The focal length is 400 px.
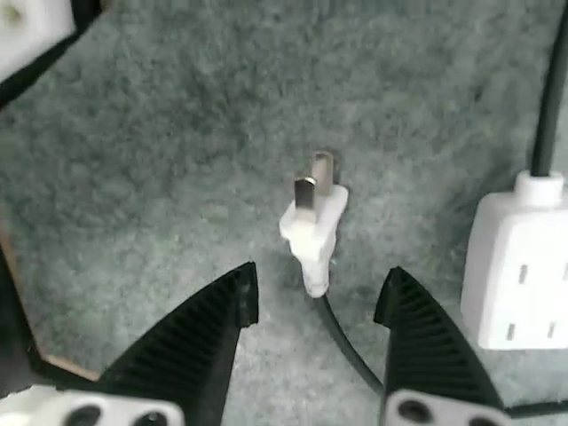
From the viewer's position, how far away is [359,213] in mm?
130

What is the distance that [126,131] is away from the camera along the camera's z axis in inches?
4.70

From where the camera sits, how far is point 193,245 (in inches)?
5.45

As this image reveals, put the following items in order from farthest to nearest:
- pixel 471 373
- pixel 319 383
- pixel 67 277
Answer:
pixel 319 383
pixel 67 277
pixel 471 373

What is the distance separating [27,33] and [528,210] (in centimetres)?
13.9

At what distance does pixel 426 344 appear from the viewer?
3.62 inches

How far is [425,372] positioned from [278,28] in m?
0.089

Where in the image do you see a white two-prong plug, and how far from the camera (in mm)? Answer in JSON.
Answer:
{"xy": [315, 217], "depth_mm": 114}

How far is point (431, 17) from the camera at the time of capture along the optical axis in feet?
0.334

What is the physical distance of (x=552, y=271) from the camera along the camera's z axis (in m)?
0.115

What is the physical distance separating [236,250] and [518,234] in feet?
0.286

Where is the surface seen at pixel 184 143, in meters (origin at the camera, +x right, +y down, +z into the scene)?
(-0.033, -0.021, 0.120)

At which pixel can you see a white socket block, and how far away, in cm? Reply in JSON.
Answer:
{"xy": [519, 267], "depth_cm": 11.4}

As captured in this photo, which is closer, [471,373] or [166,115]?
[471,373]

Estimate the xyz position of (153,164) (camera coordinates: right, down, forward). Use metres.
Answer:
(-0.043, -0.015, 0.124)

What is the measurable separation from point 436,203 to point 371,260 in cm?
2.9

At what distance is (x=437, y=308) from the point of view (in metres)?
0.105

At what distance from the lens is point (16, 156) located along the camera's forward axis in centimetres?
12.5

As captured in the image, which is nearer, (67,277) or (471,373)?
(471,373)
